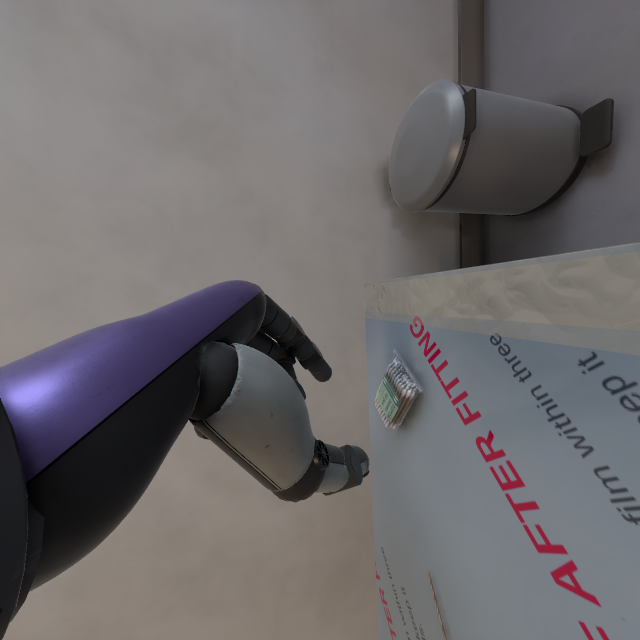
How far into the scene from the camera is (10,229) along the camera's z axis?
0.511m

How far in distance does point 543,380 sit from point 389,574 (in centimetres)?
40.4

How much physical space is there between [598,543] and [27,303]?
86.3 cm

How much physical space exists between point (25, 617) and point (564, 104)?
1707 mm

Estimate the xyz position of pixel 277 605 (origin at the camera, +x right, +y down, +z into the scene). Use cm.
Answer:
(-12.2, 82.3, 73.4)

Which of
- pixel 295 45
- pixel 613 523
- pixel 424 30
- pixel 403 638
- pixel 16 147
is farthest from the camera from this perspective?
pixel 424 30

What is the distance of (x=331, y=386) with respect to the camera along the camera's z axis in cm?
73.4

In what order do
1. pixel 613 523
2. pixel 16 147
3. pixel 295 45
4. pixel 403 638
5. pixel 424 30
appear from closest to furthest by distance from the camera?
1. pixel 613 523
2. pixel 403 638
3. pixel 16 147
4. pixel 295 45
5. pixel 424 30

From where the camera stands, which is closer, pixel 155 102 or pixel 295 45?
pixel 155 102

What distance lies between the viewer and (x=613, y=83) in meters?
0.530

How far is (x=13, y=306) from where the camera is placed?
20.50 inches

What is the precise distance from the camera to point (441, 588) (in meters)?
0.265

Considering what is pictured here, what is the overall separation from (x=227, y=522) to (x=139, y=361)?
0.807m

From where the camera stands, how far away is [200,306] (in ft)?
0.445

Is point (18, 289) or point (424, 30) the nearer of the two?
point (18, 289)

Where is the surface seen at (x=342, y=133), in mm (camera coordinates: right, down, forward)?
(61, -505, 690)

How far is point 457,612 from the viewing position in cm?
24.5

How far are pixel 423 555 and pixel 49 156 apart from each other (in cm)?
93.0

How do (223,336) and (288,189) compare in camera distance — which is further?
(288,189)

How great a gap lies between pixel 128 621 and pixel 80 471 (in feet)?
3.221

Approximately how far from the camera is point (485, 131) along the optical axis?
0.489 meters

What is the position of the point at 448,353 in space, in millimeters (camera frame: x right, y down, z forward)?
(116, 30, 229)

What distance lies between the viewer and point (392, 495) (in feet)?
1.140
